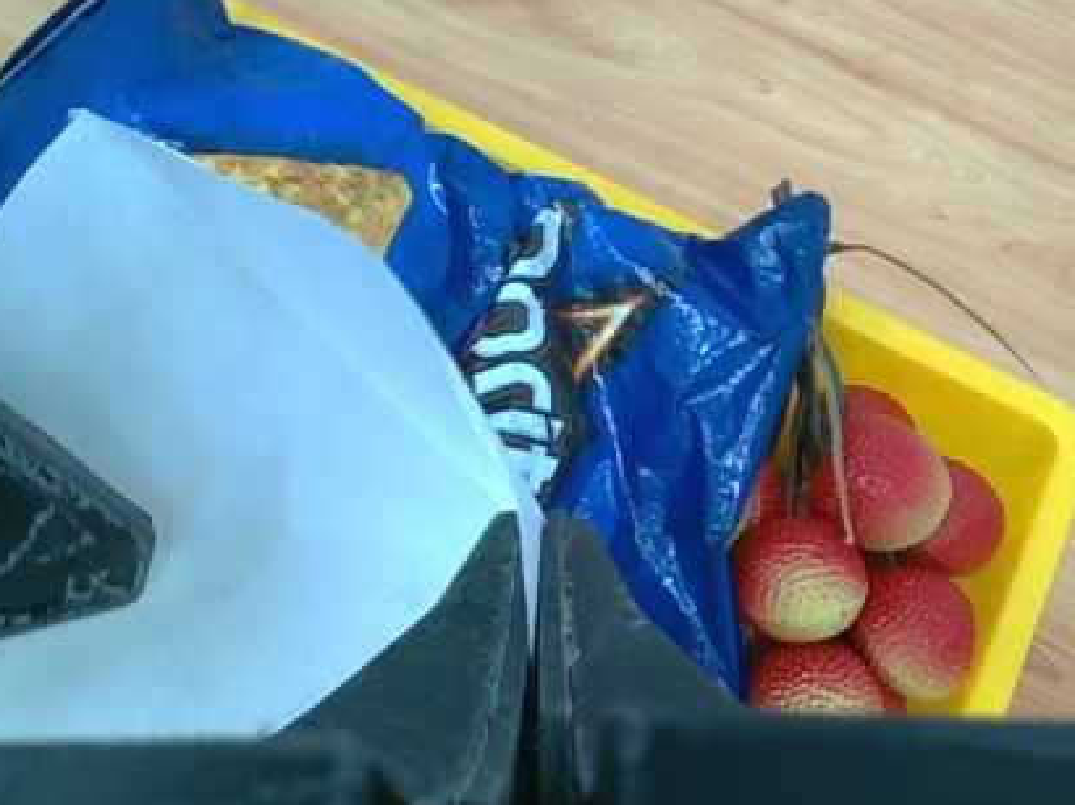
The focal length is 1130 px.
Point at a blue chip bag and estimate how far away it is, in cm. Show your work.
Location: (622, 329)
Edge pixels: (29, 39), (771, 442)
Span in the image = √((771 − 29)² + (442 − 39)²) = 844 px
Physical span ≈ 24.6 cm
Distance = focal length × physical span / span in the image = 1130 × 24.6 / 844 = 32.9 cm
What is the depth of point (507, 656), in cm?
9.5
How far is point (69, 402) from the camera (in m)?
0.152
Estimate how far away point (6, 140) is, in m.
0.307
